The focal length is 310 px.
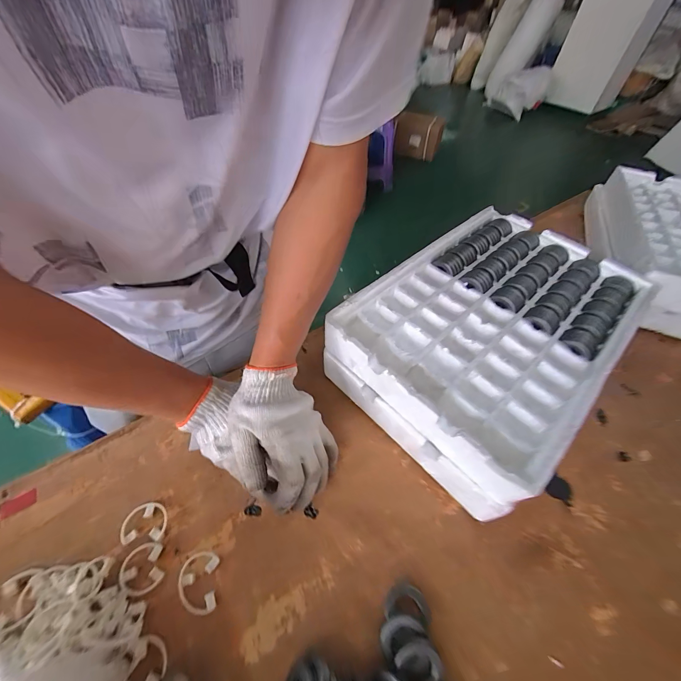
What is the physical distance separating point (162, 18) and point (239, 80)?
5.3 cm

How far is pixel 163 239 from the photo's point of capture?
282 mm

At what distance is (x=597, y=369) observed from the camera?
0.373 metres

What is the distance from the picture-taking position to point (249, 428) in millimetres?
315

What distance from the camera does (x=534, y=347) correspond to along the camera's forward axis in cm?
39.5

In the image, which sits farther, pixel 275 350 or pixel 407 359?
pixel 407 359

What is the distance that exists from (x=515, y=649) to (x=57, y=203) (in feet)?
1.802

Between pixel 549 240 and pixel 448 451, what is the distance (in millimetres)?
448

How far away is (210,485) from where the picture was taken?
378 millimetres

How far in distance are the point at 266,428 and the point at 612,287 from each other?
0.532m

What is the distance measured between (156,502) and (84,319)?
9.22 inches

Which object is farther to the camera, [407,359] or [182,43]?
[407,359]

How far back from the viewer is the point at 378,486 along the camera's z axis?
0.386 metres

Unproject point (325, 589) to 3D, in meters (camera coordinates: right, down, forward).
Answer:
(-0.016, 0.260, 0.319)

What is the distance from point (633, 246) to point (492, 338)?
0.405m

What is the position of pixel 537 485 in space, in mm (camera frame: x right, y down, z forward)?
(177, 131, 276)

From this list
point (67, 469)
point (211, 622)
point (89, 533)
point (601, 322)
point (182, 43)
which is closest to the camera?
point (182, 43)

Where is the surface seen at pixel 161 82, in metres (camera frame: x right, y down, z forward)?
(-0.101, -0.146, 0.173)

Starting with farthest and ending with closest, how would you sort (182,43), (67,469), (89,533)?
(67,469)
(89,533)
(182,43)

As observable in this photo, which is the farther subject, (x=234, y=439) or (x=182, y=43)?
(x=234, y=439)

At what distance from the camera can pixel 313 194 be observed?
0.285 metres

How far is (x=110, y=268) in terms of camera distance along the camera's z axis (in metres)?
0.290

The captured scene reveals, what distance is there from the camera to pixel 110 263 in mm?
286
